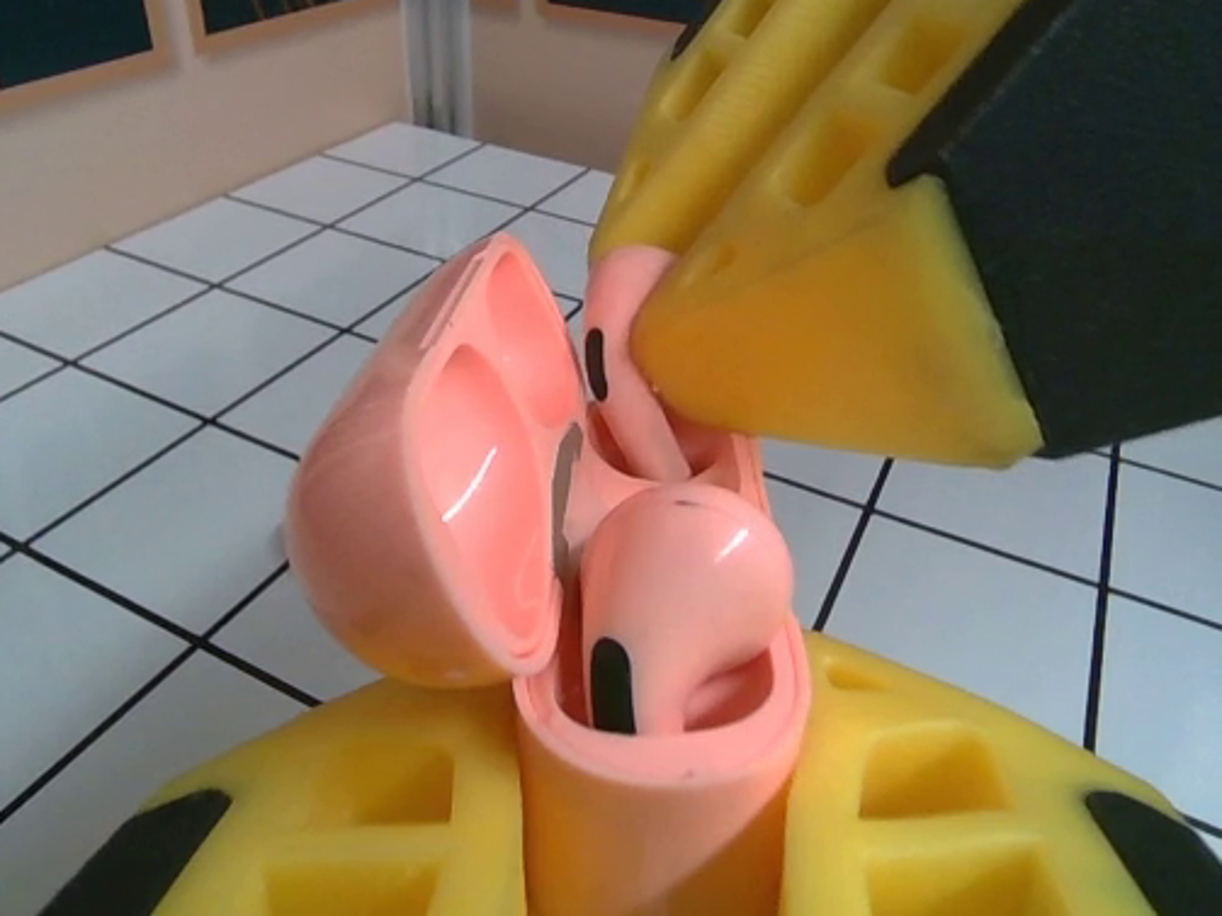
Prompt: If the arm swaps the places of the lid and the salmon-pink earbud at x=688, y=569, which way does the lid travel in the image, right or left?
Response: right

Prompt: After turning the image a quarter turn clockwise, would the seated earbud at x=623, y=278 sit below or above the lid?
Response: below

